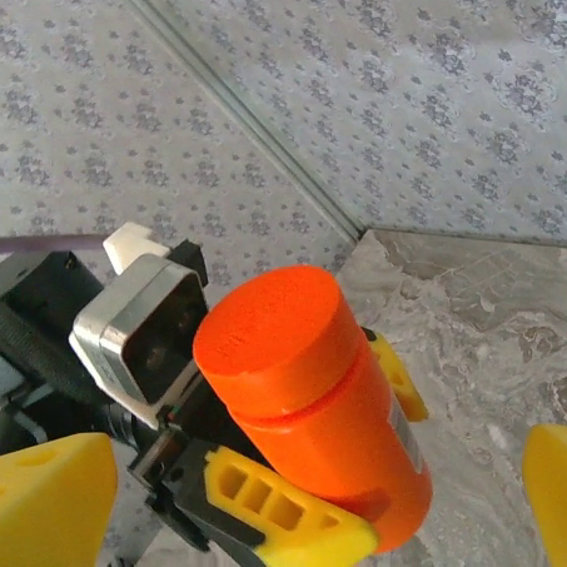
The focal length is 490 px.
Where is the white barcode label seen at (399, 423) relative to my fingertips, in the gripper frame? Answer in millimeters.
30 millimeters to the right, 51 millimeters down and 62 millimeters forward.

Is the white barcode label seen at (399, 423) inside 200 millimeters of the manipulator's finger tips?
Yes.

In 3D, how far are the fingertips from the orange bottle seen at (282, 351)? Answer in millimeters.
About 47 millimeters.

